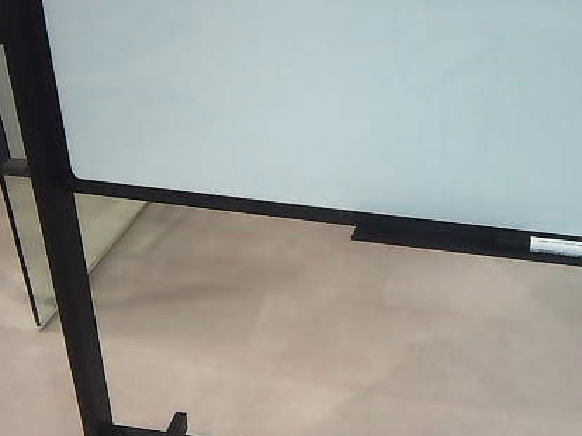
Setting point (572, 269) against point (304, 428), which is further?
point (572, 269)

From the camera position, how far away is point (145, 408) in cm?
133.3

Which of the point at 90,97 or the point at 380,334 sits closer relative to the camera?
the point at 90,97

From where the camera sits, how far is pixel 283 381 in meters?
1.399

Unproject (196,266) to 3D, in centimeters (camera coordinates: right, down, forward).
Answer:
(-26.9, 13.8, 181.7)

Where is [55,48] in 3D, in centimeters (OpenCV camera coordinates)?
(-21.7, -15.6, 61.0)

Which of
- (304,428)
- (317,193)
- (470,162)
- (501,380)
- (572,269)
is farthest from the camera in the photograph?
(572,269)

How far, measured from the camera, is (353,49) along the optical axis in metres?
0.550

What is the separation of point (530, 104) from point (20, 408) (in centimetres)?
120.9

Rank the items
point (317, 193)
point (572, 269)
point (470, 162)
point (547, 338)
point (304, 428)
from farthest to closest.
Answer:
point (572, 269) > point (547, 338) > point (304, 428) > point (317, 193) > point (470, 162)

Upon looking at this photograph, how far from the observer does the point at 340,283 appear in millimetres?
1742

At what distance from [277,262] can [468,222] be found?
1264mm

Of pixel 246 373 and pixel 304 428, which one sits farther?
pixel 246 373

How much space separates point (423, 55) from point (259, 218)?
154.9 centimetres

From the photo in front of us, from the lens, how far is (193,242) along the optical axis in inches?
76.36

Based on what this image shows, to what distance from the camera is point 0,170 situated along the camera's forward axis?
144.0 centimetres

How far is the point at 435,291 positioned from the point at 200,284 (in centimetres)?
63.7

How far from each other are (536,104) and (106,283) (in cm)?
142.7

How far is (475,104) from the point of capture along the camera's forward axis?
1.798 feet

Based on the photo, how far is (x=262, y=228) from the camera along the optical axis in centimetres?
201.0

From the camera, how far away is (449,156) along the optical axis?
0.574 meters

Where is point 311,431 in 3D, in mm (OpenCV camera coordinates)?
(41, 431, 1273)

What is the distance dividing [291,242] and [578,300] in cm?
82.2
